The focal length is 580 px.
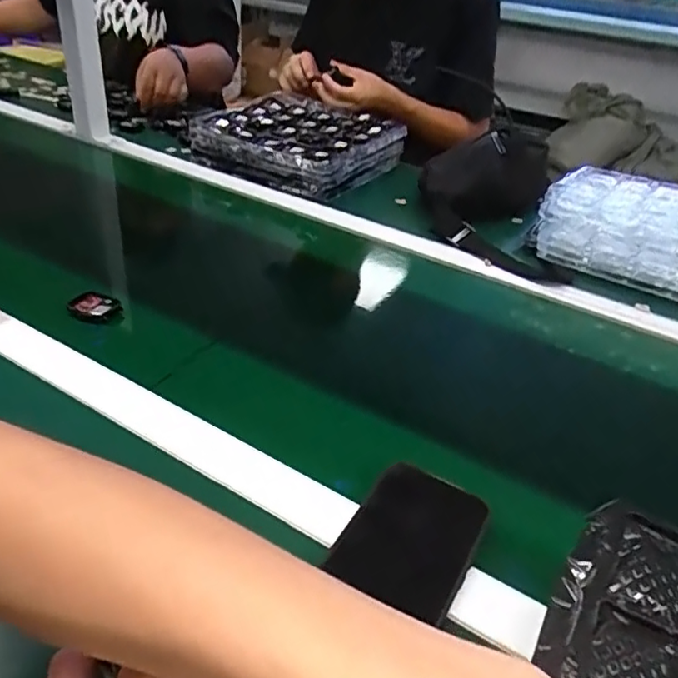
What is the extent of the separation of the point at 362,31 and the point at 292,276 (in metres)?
0.66

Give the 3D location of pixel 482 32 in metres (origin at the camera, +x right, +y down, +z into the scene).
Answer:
(0.288, -0.615, 1.170)

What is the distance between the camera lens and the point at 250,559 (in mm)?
203

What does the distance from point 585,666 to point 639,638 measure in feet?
0.12

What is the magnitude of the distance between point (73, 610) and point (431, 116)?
46.65 inches

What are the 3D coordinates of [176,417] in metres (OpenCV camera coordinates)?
(-0.127, 0.062, 0.457)

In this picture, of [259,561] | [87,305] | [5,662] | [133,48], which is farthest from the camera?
[133,48]

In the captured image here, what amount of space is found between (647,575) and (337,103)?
947 millimetres

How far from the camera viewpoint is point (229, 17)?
1241mm

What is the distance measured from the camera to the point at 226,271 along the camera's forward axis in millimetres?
1549

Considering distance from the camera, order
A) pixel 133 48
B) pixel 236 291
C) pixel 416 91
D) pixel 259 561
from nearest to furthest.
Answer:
pixel 259 561 → pixel 416 91 → pixel 133 48 → pixel 236 291

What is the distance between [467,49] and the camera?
1.21 metres

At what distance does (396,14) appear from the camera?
1.09m

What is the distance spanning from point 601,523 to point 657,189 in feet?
2.44

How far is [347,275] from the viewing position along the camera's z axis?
5.220 feet

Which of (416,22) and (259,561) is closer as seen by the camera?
(259,561)

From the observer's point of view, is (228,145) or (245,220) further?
(245,220)

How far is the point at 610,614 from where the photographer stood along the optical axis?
291mm

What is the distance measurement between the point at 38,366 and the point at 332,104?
0.75 metres

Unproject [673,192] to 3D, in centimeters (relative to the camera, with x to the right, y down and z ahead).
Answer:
(50.5, -22.1, 88.2)

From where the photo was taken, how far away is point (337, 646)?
0.589 ft

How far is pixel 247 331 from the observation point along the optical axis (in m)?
1.81

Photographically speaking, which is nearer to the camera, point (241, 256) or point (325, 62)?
point (325, 62)
